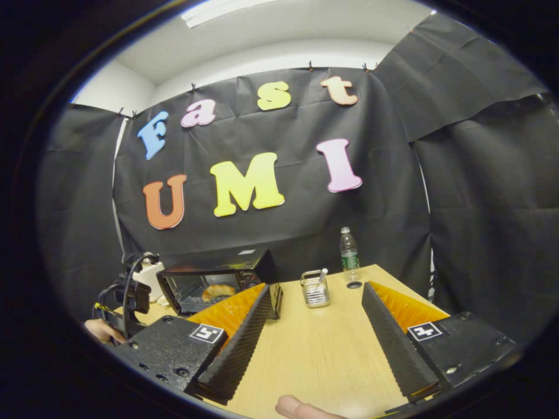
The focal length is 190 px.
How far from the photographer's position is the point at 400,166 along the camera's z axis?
81.5cm

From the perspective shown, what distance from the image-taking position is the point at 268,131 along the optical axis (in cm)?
91.6

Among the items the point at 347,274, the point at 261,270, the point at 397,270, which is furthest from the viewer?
the point at 397,270

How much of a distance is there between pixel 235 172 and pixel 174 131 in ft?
1.791

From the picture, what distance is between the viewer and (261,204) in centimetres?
89.4

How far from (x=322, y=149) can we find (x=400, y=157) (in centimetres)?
43.8

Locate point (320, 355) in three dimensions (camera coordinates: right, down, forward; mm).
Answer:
(63, 336, 261)

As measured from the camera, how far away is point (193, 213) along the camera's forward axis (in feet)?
2.999

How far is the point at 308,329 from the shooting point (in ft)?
1.219

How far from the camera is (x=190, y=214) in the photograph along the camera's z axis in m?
0.914

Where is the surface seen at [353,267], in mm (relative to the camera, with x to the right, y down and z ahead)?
(258, 236, 596)

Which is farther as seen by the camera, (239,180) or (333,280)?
(239,180)

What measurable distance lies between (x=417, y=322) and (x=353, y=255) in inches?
22.66

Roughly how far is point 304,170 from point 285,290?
621mm

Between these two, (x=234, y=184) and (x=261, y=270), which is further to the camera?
(x=234, y=184)

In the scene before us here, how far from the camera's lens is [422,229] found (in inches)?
30.63

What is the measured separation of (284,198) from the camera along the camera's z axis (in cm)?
88.3

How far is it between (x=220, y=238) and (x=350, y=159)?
786 mm

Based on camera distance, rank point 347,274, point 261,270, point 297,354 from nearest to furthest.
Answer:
point 297,354
point 261,270
point 347,274

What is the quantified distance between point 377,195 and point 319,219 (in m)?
0.325

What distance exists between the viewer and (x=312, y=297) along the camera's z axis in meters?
0.489

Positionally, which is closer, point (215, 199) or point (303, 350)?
point (303, 350)

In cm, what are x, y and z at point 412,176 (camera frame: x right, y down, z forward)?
(70.0, -21.0, 79.8)
